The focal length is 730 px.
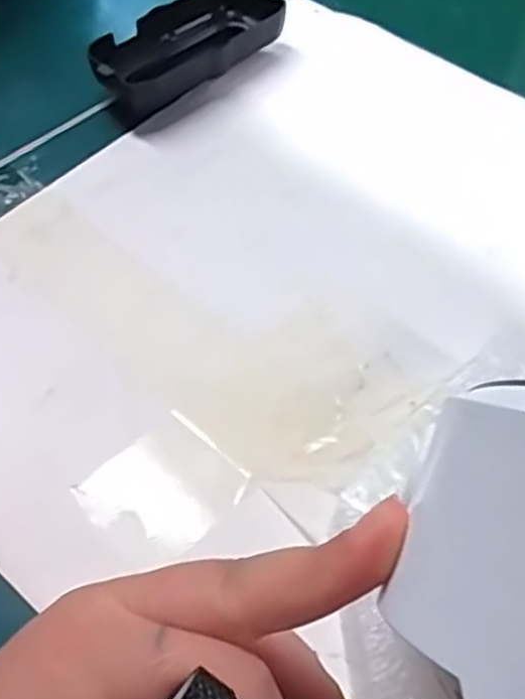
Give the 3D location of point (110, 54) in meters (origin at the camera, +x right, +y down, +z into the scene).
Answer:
(-0.081, -0.155, 0.381)

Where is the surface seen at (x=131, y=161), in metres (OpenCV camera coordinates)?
(-0.066, -0.094, 0.361)

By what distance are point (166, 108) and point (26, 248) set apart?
0.118 m

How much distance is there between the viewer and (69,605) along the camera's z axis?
0.550 feet

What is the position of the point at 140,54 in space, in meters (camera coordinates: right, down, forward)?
(-0.066, -0.158, 0.390)

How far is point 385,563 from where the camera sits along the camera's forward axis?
149 millimetres

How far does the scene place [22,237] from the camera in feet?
1.081

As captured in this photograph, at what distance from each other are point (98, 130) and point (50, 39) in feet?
0.496

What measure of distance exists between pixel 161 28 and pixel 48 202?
0.409 feet

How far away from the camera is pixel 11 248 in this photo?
32.5 cm

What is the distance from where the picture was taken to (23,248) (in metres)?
0.326

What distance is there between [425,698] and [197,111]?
0.307 meters

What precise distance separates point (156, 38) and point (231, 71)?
44 millimetres

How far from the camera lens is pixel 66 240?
329 mm

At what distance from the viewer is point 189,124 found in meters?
0.385

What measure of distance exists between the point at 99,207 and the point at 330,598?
0.241 metres

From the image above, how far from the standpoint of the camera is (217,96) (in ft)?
1.303

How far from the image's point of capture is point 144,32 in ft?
1.287
